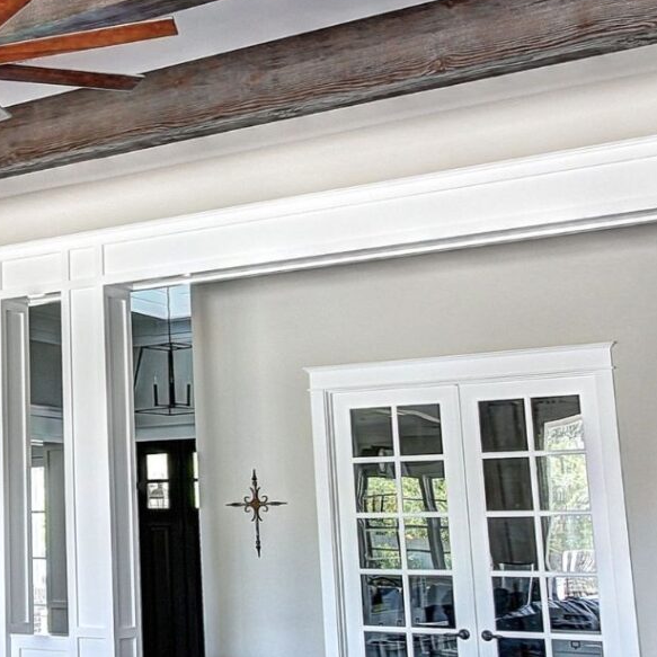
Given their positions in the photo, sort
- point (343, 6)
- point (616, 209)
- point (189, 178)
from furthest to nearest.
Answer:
point (189, 178), point (616, 209), point (343, 6)

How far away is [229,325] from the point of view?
6.29 m

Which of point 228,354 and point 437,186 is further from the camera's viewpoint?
point 228,354

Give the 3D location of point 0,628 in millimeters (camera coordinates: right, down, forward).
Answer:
(-1690, 1544, 5828)

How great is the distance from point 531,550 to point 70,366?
248 cm

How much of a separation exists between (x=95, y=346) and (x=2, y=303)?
0.64 m

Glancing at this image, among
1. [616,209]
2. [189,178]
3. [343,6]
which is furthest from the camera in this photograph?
[189,178]

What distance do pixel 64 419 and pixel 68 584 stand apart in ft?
2.74

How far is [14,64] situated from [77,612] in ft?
10.9

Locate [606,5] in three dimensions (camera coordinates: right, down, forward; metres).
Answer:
(0.89, -1.04, 3.65)

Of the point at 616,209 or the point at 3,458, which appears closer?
the point at 616,209

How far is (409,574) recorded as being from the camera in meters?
5.80

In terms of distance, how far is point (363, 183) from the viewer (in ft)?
17.1

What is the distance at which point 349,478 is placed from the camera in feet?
19.6

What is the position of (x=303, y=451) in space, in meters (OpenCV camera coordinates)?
(-0.13, 0.65, 6.06)

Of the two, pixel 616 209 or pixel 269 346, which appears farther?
pixel 269 346

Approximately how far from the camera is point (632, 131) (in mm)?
4730

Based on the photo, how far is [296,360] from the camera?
6.10 meters

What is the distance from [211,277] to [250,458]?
1136mm

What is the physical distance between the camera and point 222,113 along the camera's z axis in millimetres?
4283

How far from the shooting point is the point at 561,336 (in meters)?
5.43

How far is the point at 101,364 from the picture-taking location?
5.76 metres

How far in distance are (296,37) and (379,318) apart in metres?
2.06
